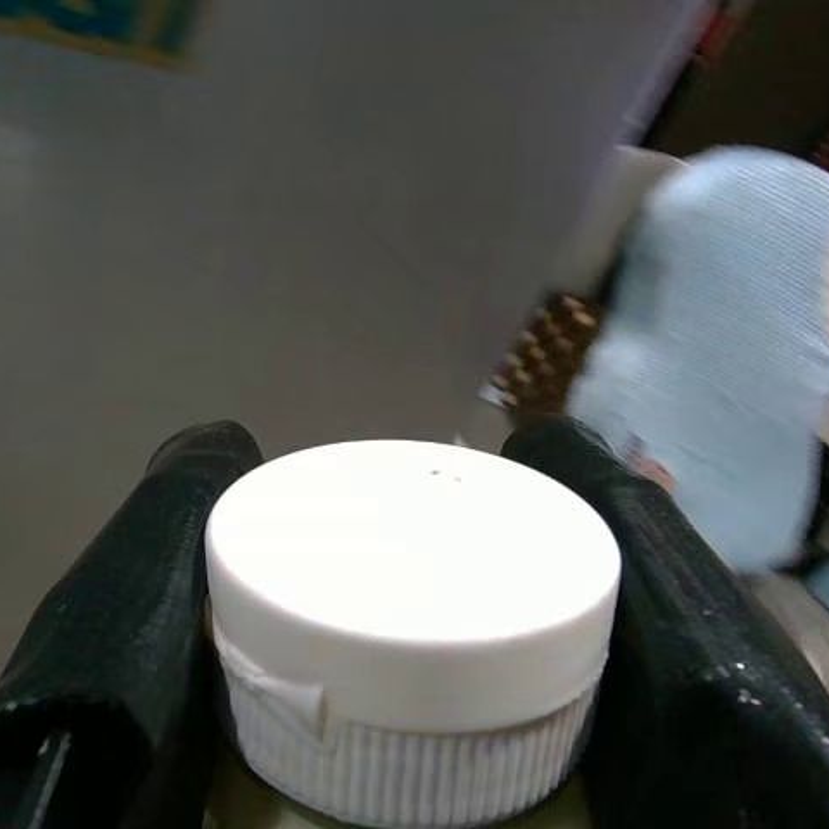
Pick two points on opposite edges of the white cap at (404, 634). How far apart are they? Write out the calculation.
Real span ≈ 3.4 cm
Endpoints: (213, 634), (610, 634)
Span in the image = 610 - 213 = 397 px
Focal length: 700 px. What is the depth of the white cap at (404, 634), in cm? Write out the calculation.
Depth = focal length · real span / span in the image = 700 · 3.4 / 397 = 6.0 cm
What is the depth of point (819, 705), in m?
0.05
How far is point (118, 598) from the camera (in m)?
0.06
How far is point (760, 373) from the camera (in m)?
0.71
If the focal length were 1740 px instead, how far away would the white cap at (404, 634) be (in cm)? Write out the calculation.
Depth = focal length · real span / span in the image = 1740 · 3.4 / 397 = 14.9 cm
